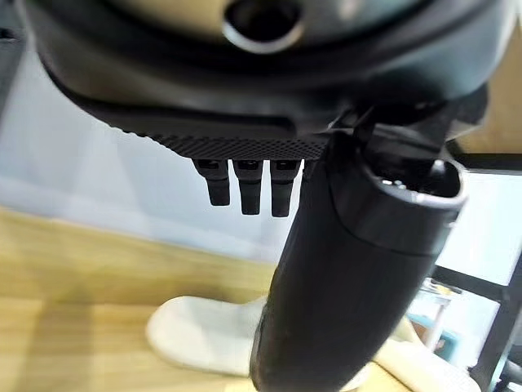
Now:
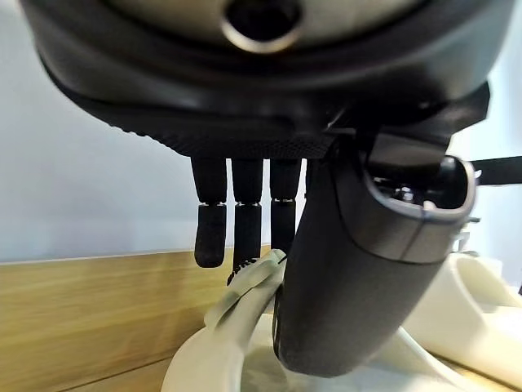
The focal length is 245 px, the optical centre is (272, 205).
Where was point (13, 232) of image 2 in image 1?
[195, 217]
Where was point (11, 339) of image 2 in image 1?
[197, 262]
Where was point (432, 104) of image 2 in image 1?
on the gripper
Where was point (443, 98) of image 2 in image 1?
on the gripper
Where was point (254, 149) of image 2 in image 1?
on the gripper
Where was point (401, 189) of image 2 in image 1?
on the gripper
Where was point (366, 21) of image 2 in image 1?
on the gripper
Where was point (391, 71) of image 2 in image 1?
on the gripper
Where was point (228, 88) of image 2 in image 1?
on the gripper
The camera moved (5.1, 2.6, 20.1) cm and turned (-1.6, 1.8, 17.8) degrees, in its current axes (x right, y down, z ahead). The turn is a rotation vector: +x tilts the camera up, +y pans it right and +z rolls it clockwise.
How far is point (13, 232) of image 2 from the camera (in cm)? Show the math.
Match in image 1: (195, 217)
Lens distortion: small
Corrected for the turn = (195, 217) rotated by (1.6, -1.8, -17.8) degrees = (193, 235)
Disparity in x = 193 - 13 = 180 px
Pixels from centre = 193 - 272 = -79 px
Depth = (focal length * move right - pixels from centre * move ahead) / disparity = (245 * 5.1 - (-79) * 20.1) / 180 = (1249.5 - (-1587.9)) / 180 = 2837.4 / 180 = 15.8 cm
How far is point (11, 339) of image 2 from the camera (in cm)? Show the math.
Match in image 1: (197, 262)
Lens distortion: too large to triangulate
Depth ≈ 12.1 cm
